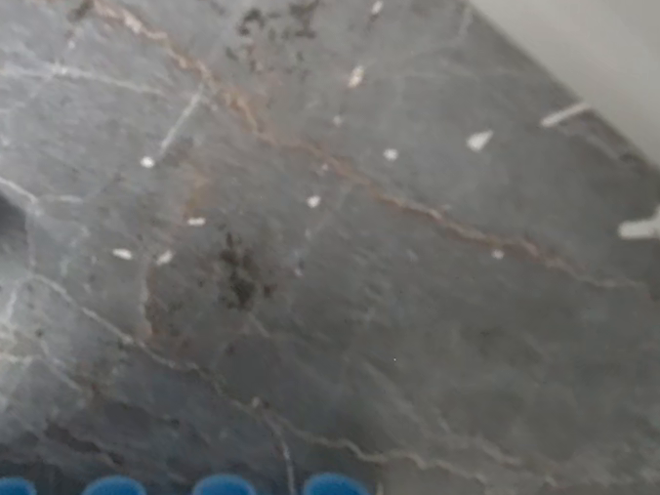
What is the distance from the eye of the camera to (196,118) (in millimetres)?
91

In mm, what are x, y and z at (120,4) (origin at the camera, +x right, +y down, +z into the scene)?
(-29, -32, 85)

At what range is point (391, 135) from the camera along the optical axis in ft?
0.322

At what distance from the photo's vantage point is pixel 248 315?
100 mm

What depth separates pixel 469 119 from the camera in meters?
0.100

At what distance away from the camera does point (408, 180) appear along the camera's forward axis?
10.0 centimetres

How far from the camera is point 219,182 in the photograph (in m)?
0.094

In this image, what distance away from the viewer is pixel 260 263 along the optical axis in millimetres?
98

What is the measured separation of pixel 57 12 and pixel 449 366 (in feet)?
0.251

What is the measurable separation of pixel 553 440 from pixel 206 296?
0.191 ft

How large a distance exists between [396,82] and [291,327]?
3.7 cm

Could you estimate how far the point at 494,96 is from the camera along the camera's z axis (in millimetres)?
100

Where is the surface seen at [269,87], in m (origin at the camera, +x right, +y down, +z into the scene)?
(-0.009, -0.021, 0.092)

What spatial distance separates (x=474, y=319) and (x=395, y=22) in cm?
4.3

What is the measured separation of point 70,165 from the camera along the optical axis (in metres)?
0.088

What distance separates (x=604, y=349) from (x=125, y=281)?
0.073 meters

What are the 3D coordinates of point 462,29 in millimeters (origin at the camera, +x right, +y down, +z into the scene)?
(17, -29, 97)
